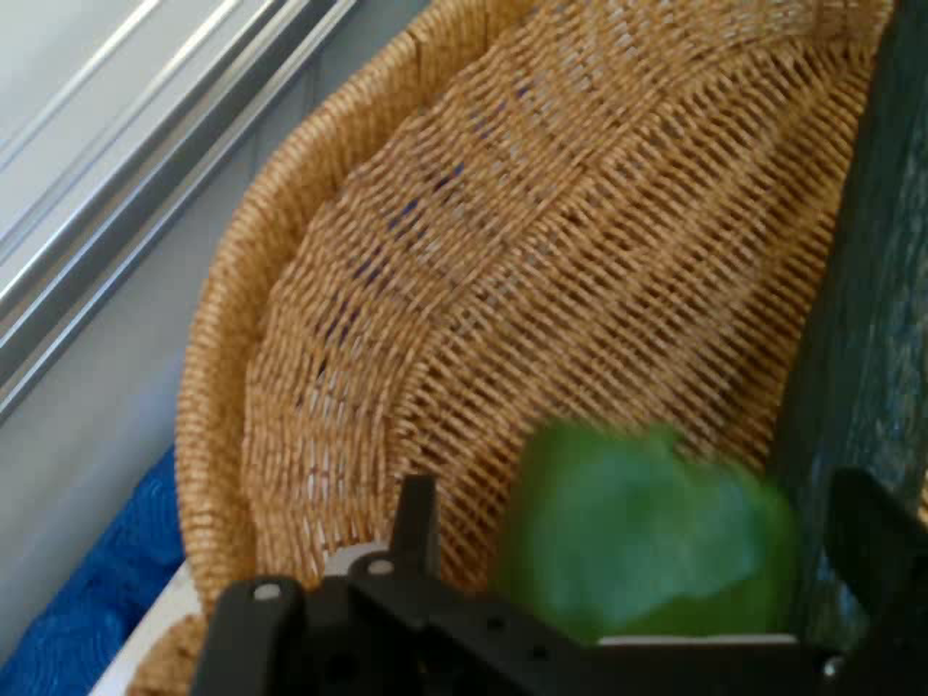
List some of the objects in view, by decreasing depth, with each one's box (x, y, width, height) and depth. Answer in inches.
1. blue cloth: [0, 450, 183, 246]; 18.9 in
2. wicker basket: [177, 0, 715, 613]; 11.7 in
3. dark green cucumber: [770, 0, 158, 648]; 9.1 in

